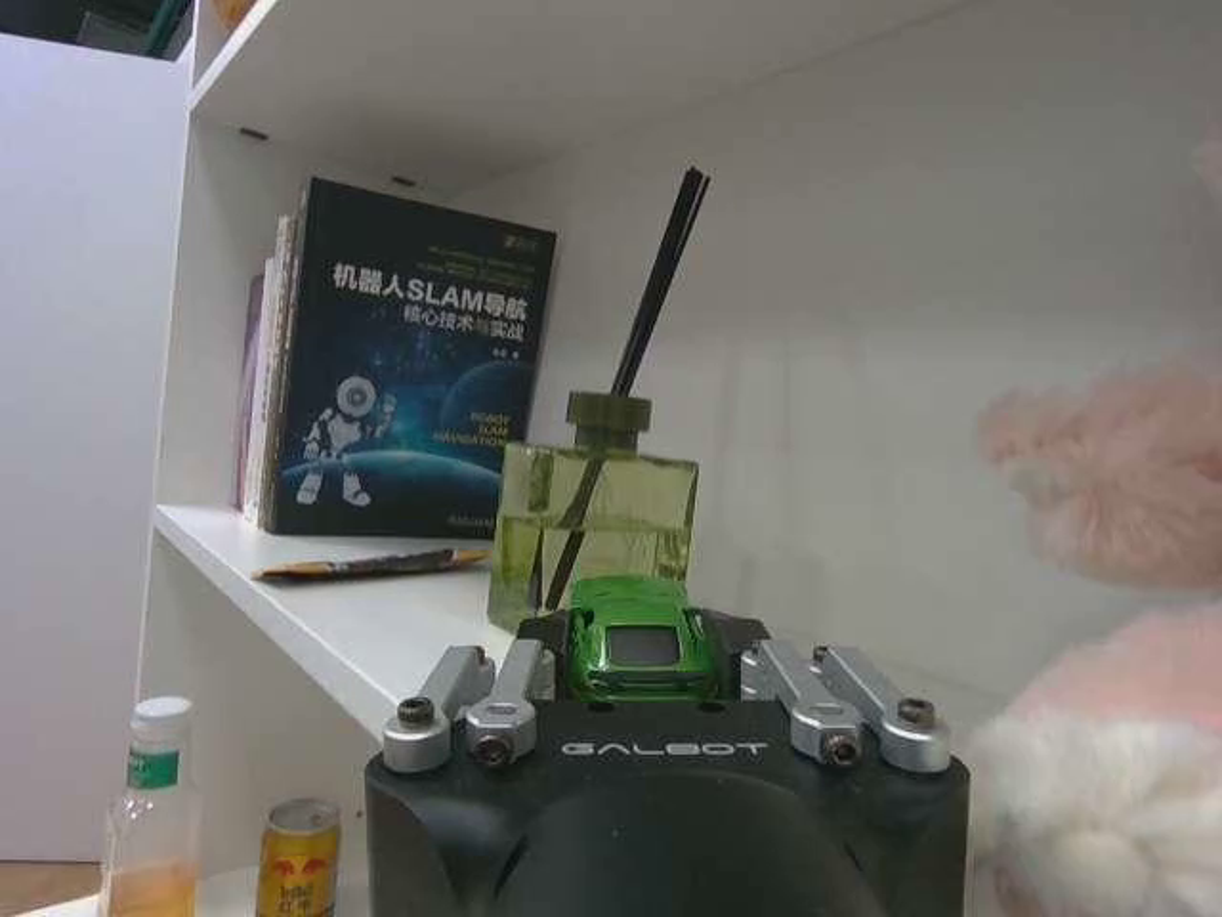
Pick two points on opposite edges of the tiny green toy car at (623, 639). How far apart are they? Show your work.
Physical size ≈ 3.6 cm
Edge pixels: (568, 639), (707, 639)
Size in the image = 707 - 568 = 139 px
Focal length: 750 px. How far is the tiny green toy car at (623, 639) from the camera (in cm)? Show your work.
Distance from the camera = focal length · physical size / size in the image = 750 · 3.6 / 139 = 19.4 cm
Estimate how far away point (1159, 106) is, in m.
0.294
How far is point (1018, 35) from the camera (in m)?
0.337
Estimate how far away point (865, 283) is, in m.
0.393
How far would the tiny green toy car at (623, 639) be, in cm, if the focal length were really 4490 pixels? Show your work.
Distance from the camera = focal length · physical size / size in the image = 4490 · 3.6 / 139 = 116.3 cm
